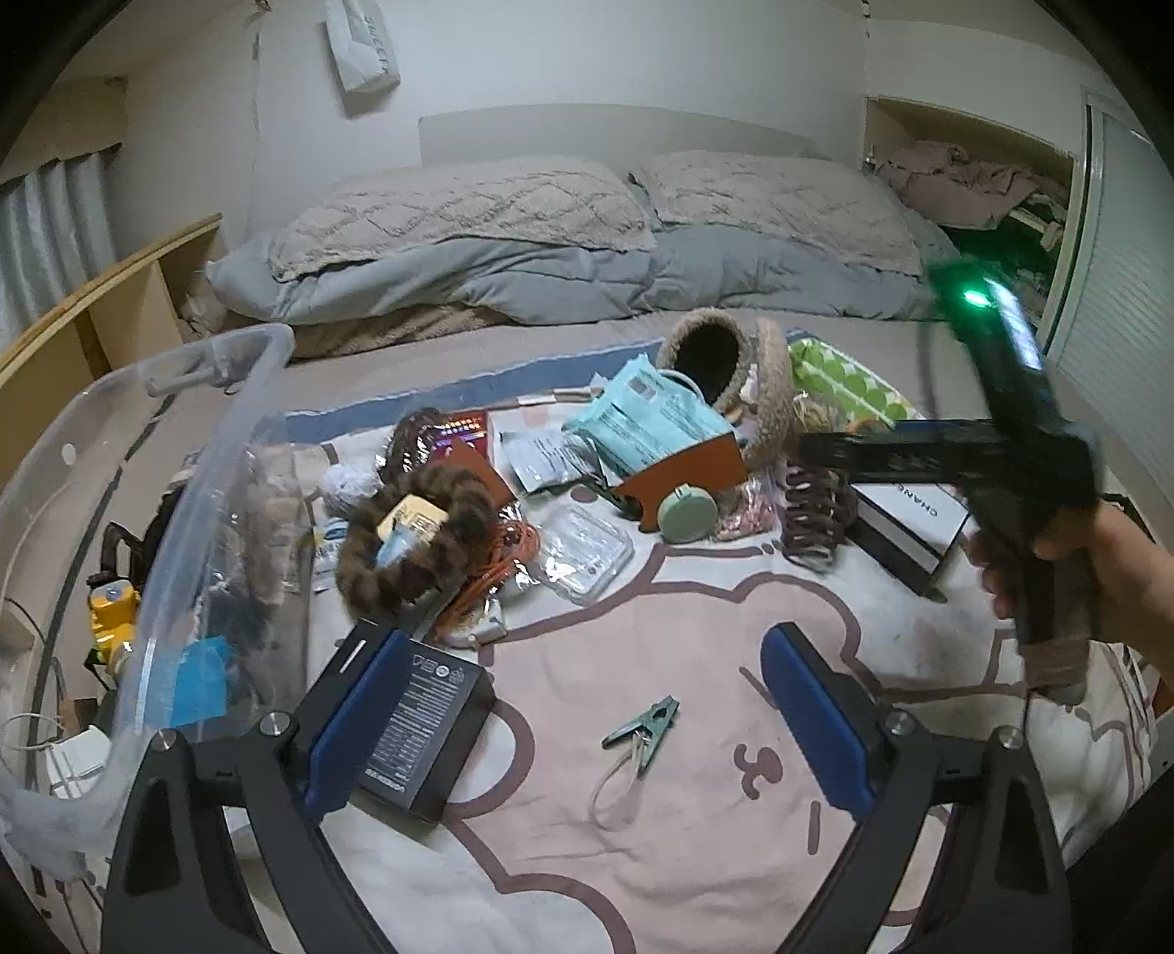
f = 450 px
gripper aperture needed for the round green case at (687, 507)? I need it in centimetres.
5.1 cm
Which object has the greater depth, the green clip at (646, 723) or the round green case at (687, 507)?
the round green case
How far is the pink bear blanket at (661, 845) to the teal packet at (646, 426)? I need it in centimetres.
32.4 cm
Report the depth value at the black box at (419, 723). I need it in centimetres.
21.7 cm
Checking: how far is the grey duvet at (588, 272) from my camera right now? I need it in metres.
0.682 m
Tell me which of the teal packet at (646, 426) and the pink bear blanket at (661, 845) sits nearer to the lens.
the pink bear blanket
